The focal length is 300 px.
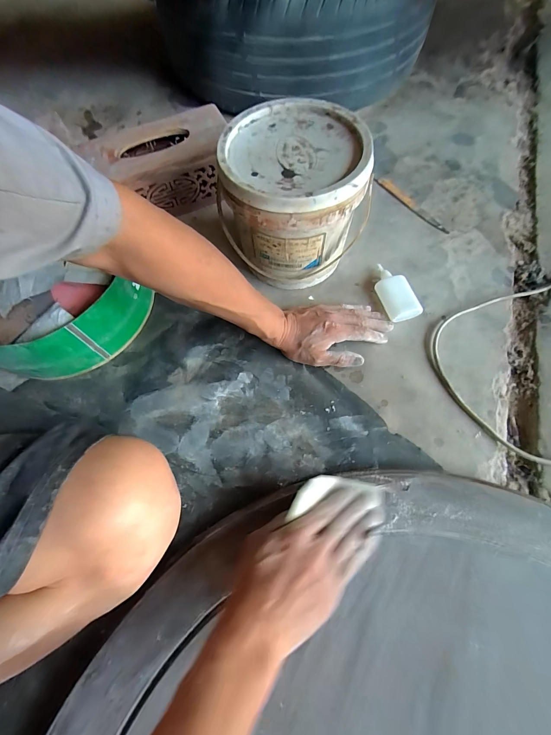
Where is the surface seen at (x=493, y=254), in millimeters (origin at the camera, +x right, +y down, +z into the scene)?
(373, -194, 521)

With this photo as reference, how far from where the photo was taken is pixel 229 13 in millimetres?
538

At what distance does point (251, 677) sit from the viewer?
0.744 ft

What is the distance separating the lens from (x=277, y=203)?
0.343m

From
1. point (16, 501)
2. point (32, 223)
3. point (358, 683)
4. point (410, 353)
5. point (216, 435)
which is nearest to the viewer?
point (32, 223)

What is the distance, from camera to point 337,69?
1.885 ft

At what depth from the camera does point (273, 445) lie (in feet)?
1.325

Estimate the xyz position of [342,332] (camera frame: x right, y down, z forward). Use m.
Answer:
(0.094, -0.048, 0.424)

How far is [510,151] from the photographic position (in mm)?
623

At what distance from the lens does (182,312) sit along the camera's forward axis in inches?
19.16

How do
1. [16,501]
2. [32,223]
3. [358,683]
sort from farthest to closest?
[358,683] > [16,501] > [32,223]

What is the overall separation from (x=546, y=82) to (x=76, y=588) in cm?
123.0

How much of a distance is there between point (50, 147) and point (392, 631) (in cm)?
49.6

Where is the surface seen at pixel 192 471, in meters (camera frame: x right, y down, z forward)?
(-0.108, 0.135, 0.396)

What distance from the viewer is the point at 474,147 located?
2.000 ft

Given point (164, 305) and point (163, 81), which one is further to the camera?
point (163, 81)

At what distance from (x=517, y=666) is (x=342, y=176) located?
528 mm

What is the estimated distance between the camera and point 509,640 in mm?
294

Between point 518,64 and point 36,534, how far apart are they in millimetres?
1235

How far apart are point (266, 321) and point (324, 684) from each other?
376 mm

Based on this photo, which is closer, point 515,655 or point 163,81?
point 515,655

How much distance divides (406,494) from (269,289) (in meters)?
0.355
